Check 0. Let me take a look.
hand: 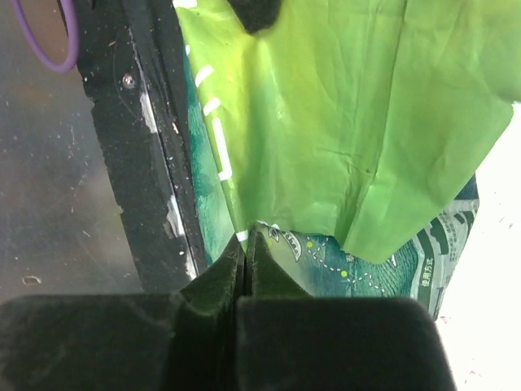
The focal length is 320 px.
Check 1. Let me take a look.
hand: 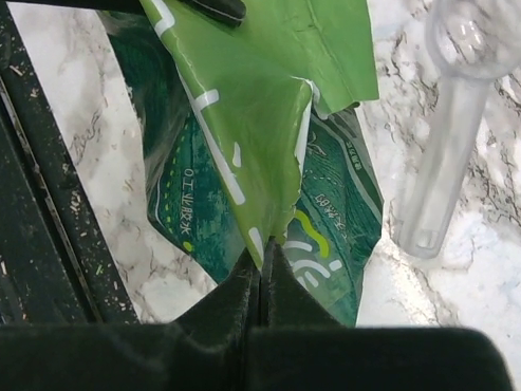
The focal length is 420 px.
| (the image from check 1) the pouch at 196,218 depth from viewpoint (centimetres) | 16.5 |
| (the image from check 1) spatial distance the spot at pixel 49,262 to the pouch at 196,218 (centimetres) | 19.7 |
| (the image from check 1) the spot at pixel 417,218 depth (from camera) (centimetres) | 27.7 |
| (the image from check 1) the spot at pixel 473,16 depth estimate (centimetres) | 26.9 |
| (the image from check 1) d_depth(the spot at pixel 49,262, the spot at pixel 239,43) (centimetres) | 18.5 |
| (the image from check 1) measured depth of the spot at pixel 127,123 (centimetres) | 29.8 |
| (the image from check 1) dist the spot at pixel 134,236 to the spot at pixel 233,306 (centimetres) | 22.5 |
